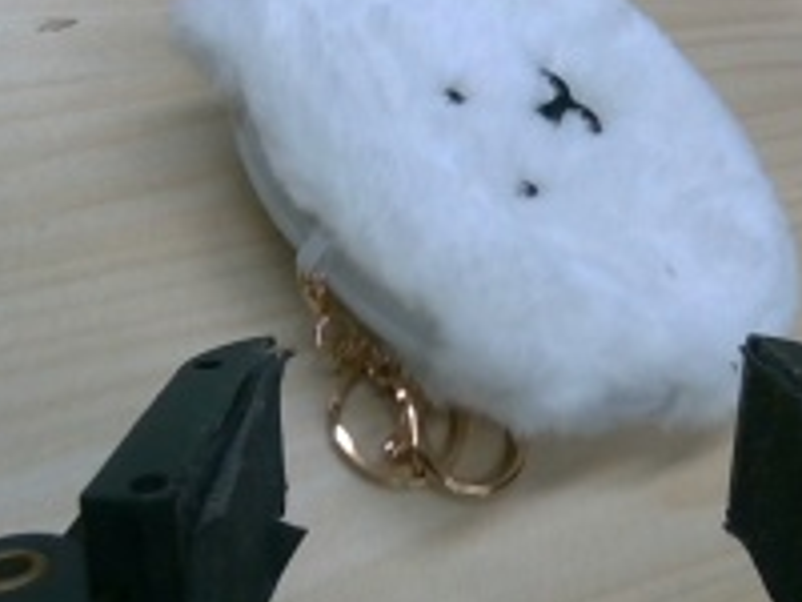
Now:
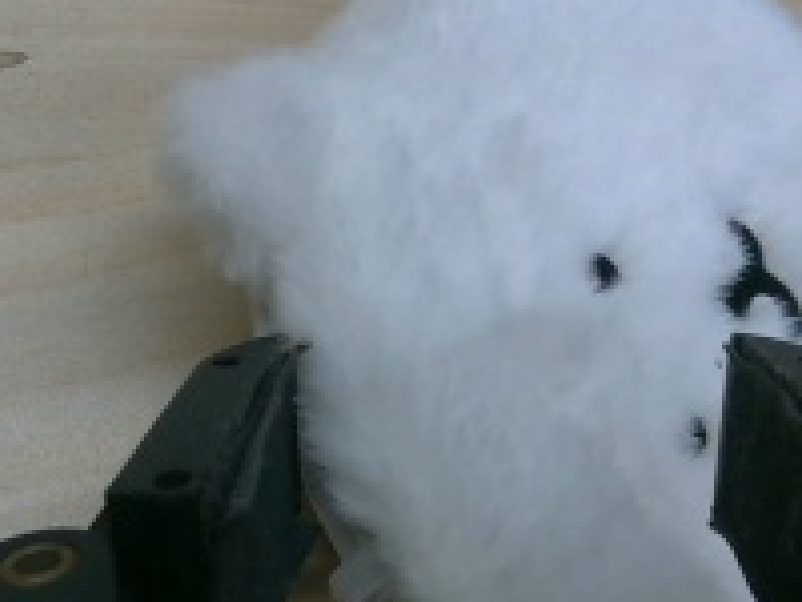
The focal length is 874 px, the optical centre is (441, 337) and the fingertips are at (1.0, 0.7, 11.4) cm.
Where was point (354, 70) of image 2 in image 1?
out of view
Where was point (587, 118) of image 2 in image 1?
[435, 12]
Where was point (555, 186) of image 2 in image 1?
[415, 47]
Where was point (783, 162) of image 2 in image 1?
[575, 31]
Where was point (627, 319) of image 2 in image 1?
[471, 119]
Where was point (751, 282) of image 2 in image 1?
[561, 104]
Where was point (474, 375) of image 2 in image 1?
[366, 125]
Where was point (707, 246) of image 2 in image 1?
[524, 81]
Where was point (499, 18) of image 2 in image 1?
out of view
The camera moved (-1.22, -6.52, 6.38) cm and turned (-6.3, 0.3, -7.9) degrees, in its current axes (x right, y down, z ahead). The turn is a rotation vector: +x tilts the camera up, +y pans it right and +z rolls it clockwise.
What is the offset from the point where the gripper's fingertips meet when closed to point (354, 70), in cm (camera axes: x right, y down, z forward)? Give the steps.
Match in image 1: out of view, so can't triangulate
Depth ≈ 11.9 cm
Right of the camera = (x - centre x) * depth / focal length = (354 - 441) * 11.9 / 874 = -1.2 cm
Down from the camera = (y - centre y) * depth / focal length = (70 - 337) * 11.9 / 874 = -3.6 cm
Offset = (right, down, depth) - fingertips = (-1.2, -3.6, 11.9) - (1.0, 0.7, 11.4) = (-2.2, -4.3, 0.5) cm
Is that point where the fingertips would close? no
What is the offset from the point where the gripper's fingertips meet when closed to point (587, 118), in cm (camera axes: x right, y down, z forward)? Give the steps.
Match in image 1: (435, 12)
Lens distortion: small
Corrected for the turn = (435, 12) rotated by (6.3, -0.3, 7.9) degrees = (484, -100)
Parallax in y = -100 - 118 = -218 px
Pixels from centre = -100 - 337 = -437 px
Depth = (focal length * move down - pixels from centre * move ahead) / parallax = (874 * (-6.52) - (-437) * 6.38) / (-218) = (-5698.48 - (-2788.06)) / (-218) = -2910.42 / (-218) = 13.4 cm
Right of the camera = (x - centre x) * depth / focal length = (587 - 441) * 13.4 / 874 = 2.2 cm
Down from the camera = (y - centre y) * depth / focal length = (118 - 337) * 13.4 / 874 = -3.4 cm
Offset = (right, down, depth) - fingertips = (2.2, -3.4, 13.4) - (1.0, 0.7, 11.4) = (1.2, -4.1, 2.0) cm
Is that point where the fingertips would close? no
